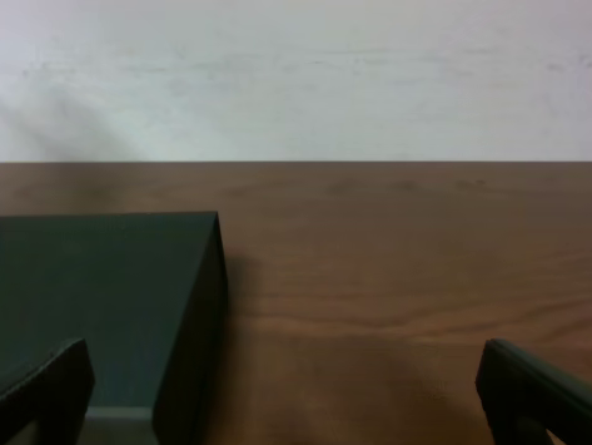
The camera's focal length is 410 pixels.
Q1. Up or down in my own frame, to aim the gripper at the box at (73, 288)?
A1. down

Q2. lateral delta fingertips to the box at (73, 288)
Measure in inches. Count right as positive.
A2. -5.3

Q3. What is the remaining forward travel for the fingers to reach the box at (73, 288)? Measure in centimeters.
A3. 14.4

